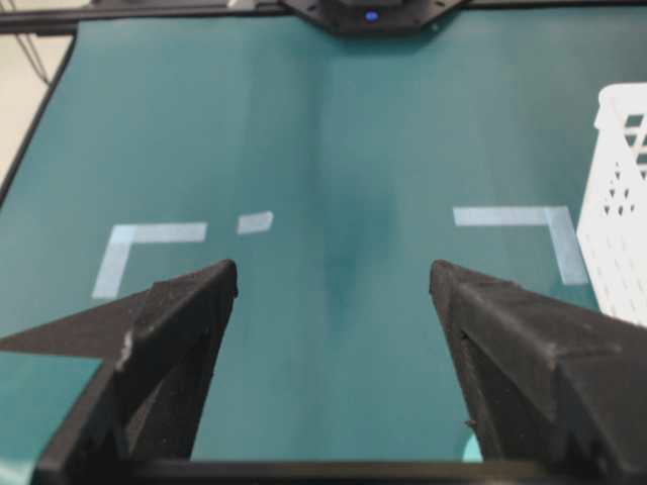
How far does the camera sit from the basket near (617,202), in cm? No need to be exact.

Depth: 40cm.

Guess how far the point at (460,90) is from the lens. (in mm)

I'd say 597mm.

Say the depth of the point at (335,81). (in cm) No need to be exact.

The point at (335,81) sits about 62cm away.

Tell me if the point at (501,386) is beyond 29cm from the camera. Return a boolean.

False

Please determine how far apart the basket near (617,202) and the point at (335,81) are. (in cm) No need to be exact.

The distance is about 30cm.

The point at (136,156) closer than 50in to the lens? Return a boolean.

True

